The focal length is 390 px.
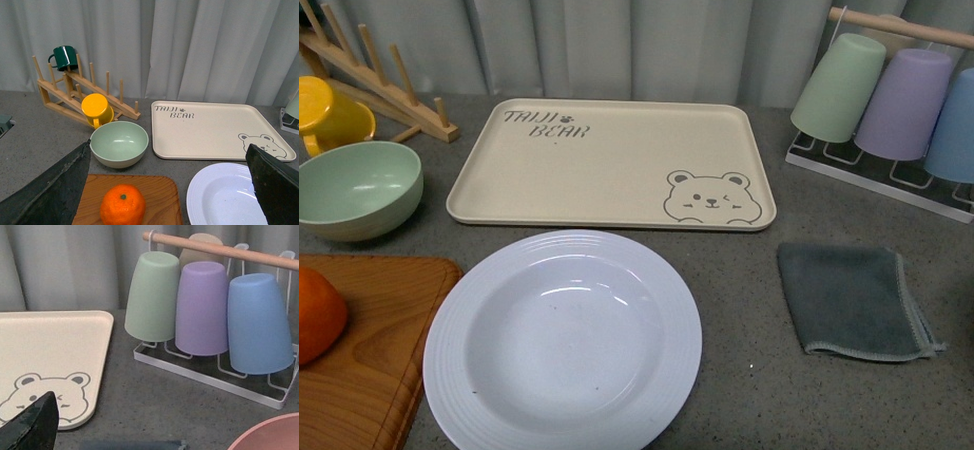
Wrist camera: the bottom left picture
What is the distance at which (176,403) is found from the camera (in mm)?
504

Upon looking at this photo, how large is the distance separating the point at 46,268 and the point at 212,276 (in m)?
0.344

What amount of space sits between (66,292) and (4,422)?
279 millimetres

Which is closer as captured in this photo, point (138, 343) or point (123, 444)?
point (123, 444)

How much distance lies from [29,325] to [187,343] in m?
0.323

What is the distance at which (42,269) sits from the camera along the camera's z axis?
68.2cm

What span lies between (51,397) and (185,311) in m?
0.391

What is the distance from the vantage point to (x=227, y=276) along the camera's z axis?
463mm

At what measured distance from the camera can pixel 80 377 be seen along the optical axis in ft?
1.832

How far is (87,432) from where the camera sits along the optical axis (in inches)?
18.69

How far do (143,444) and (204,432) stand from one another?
7.9cm

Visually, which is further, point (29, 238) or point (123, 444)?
point (29, 238)

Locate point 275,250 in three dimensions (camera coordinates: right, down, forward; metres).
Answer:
(0.217, -0.150, 0.643)

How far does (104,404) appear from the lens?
1.681 feet

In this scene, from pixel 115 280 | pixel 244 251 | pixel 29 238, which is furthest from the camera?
pixel 115 280

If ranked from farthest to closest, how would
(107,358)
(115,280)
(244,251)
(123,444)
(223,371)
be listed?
1. (115,280)
2. (107,358)
3. (223,371)
4. (244,251)
5. (123,444)

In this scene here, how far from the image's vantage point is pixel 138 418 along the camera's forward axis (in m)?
0.487

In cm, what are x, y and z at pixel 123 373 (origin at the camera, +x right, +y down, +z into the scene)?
(-3.7, 5.1, 56.3)

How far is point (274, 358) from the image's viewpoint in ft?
1.441

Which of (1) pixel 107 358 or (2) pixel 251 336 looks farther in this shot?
(1) pixel 107 358

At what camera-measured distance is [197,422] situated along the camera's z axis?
474 millimetres

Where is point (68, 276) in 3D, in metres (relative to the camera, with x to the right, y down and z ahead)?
(-0.140, -0.107, 0.680)

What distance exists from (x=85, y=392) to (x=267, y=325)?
0.848ft
